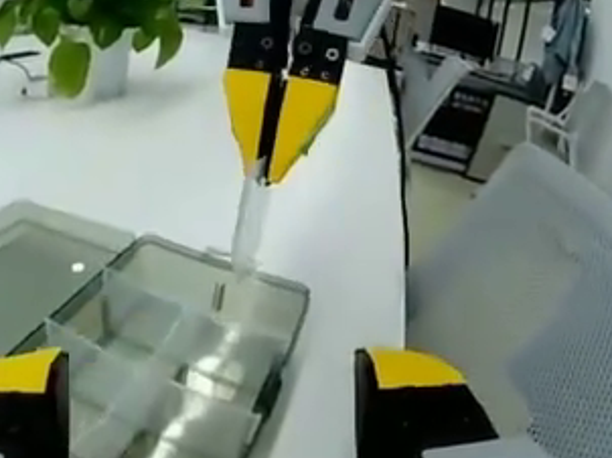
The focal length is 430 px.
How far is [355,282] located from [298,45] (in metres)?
0.234

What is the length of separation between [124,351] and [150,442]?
6.7cm

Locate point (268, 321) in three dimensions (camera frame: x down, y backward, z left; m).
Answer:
(0.059, -0.268, 0.022)

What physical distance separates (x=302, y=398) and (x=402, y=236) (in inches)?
9.77

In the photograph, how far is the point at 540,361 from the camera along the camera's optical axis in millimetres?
240

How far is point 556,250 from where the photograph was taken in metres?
0.261

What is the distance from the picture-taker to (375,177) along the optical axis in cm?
58.3

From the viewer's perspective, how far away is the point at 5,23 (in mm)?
453

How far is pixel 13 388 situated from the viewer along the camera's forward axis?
0.075 m

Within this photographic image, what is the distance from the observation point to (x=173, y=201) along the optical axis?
0.402 metres

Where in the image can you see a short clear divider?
[244, 236]

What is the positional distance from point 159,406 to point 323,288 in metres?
0.175

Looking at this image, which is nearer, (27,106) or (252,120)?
(252,120)

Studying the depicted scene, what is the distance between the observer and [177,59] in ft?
3.429

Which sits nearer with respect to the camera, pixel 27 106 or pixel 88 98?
pixel 27 106

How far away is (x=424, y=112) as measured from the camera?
133.5 cm

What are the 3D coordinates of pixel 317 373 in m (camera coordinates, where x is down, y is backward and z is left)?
(0.092, -0.263, -0.010)

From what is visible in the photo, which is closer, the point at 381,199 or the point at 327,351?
the point at 327,351
